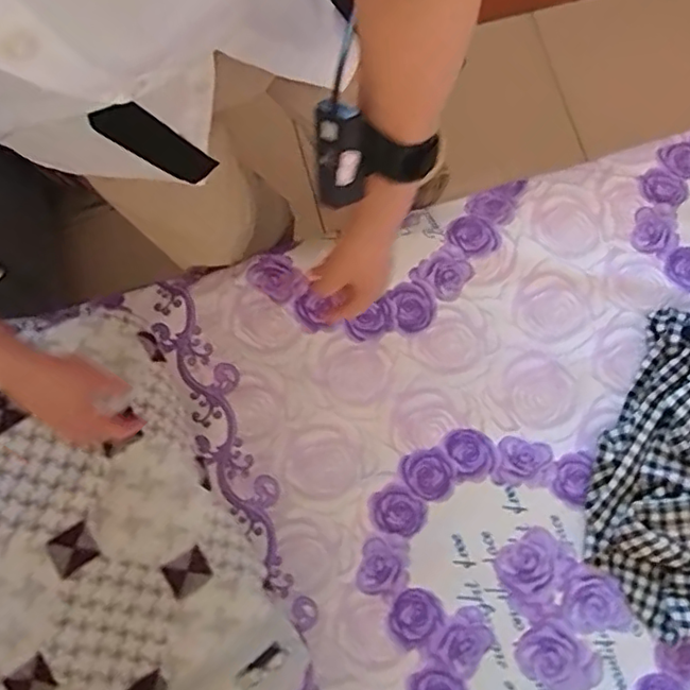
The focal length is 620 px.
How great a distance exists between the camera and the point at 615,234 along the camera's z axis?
2.715 feet

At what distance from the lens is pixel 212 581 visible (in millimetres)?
702

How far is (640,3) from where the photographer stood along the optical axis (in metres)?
1.888

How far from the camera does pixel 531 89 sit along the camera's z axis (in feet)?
4.332

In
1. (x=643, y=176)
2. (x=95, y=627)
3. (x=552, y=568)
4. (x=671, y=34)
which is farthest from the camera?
(x=671, y=34)

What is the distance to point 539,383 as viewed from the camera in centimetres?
79.8

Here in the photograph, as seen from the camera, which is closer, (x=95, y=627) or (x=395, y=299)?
(x=95, y=627)

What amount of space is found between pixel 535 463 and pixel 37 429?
1.930ft

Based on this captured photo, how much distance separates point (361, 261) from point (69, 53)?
35.0 cm

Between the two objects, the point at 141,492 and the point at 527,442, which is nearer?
the point at 141,492

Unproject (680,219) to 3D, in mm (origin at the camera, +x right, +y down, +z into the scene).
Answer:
(469, -176, 813)

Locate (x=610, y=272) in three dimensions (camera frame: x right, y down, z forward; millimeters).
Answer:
(364, -100, 808)

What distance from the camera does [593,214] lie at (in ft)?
2.689

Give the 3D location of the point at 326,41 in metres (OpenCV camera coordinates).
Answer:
(-0.015, -0.267, 0.544)

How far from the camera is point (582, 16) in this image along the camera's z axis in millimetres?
2026

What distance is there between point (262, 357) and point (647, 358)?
0.514 m

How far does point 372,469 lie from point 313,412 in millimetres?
107

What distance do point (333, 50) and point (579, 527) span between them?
0.618 metres

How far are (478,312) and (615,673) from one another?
47.6cm

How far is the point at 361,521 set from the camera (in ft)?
2.626

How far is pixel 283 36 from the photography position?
0.464m

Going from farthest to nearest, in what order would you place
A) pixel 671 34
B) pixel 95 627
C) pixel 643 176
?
1. pixel 671 34
2. pixel 643 176
3. pixel 95 627
